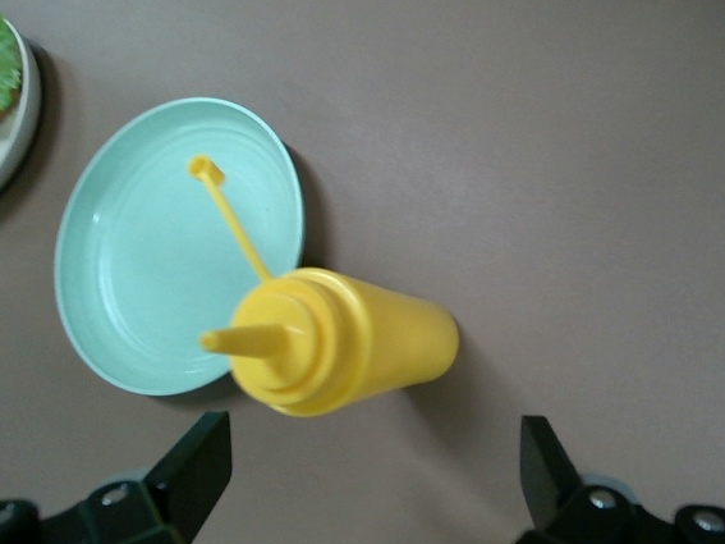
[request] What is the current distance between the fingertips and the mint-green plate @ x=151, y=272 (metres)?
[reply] roughly 0.253 m
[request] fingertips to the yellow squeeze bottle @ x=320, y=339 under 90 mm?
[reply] yes
